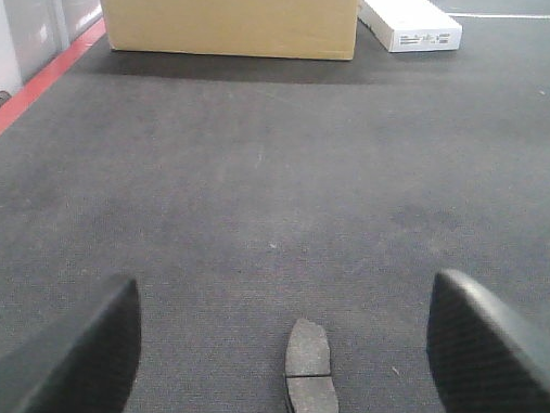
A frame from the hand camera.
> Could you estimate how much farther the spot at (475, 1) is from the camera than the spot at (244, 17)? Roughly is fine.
~41 centimeters
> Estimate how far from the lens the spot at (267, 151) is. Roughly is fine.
~68 centimeters
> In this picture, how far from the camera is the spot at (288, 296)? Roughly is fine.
~47 centimeters
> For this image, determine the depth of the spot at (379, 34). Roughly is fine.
~106 centimeters
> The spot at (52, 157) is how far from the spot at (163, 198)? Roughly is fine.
~18 centimeters
